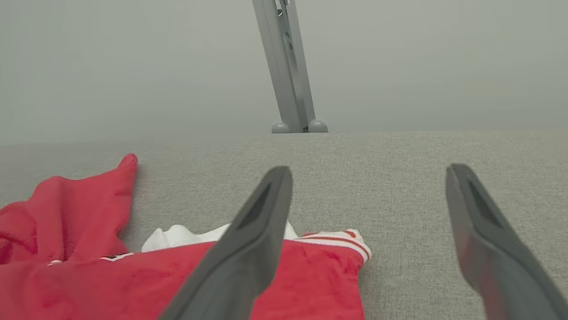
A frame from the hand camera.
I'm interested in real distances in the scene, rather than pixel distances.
The point at (484, 89) lies at a distance from the point at (392, 150) of about 338 mm.
The nearer to the camera, of the point at (161, 159) and the point at (276, 1), is the point at (161, 159).
The estimated depth of the point at (43, 173) from the camera is 501 mm.
Relative to the camera, the point at (484, 89) sits at a depth of 617 mm.
